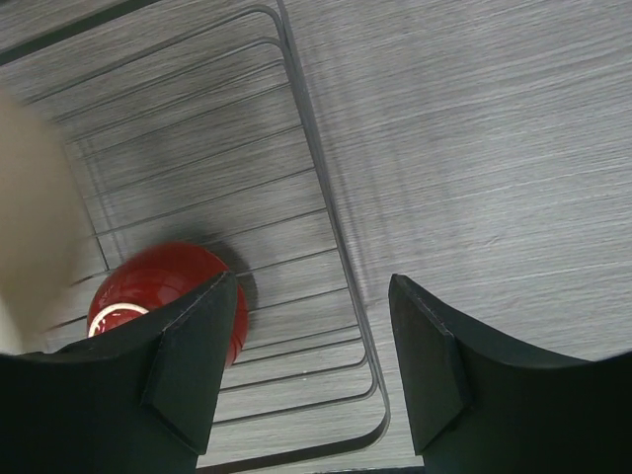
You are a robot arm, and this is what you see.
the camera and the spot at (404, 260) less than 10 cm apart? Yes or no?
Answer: No.
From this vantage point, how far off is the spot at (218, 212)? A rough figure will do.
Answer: 31 cm.
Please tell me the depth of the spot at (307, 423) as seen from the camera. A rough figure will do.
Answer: 33 cm.
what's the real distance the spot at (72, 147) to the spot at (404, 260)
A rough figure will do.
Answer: 29 cm.
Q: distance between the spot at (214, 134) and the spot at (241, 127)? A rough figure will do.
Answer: 2 cm.
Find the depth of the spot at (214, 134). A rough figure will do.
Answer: 30 cm.
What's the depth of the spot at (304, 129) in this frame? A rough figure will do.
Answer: 29 cm.
